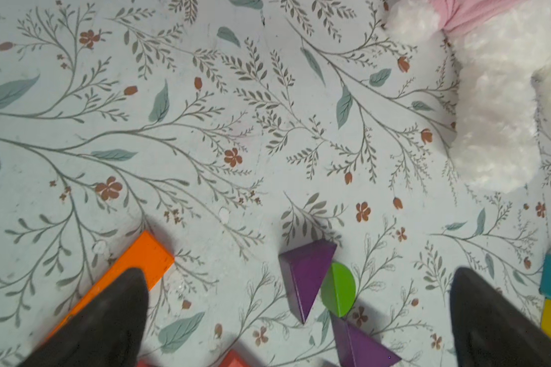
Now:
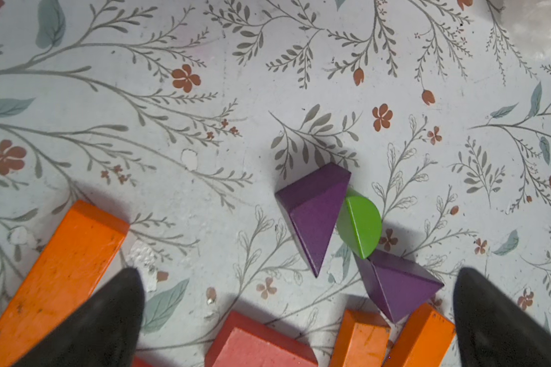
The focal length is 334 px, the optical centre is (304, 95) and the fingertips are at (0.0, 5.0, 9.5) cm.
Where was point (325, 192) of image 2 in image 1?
[316, 256]
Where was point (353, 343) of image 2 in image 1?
out of view
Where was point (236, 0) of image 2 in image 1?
[273, 112]
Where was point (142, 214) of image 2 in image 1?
[183, 250]
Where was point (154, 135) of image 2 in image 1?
[204, 193]
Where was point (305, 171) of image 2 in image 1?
[303, 242]
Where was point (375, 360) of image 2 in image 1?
out of view
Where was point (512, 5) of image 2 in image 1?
[455, 145]
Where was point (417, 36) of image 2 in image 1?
[392, 157]
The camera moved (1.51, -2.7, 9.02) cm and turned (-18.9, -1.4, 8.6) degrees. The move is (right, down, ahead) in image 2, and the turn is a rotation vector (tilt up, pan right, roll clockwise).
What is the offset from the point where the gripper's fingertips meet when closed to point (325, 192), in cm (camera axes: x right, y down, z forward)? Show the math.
In image 1: (316, 256)
Lens distortion: small, but non-square pixels can throw off triangulation
Estimated depth ≈ 18.5 cm
Right of the camera ≈ 1.2 cm
Down from the camera ≈ 5.0 cm
Offset = (right, down, depth) - fingertips = (1.2, 5.0, 18.5) - (0.0, 5.0, 9.5) = (1.2, 0.0, 9.0) cm
Between the fingers? no
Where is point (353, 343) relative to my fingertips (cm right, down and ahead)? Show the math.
In image 1: out of view, so can't triangulate
Estimated depth ≈ 20.5 cm
Right of the camera ≈ 3.1 cm
Down from the camera ≈ 14.3 cm
Offset = (right, down, depth) - fingertips = (3.1, 14.3, 20.5) - (0.0, 5.0, 9.5) = (3.1, 9.3, 11.0) cm
Between the fingers? no
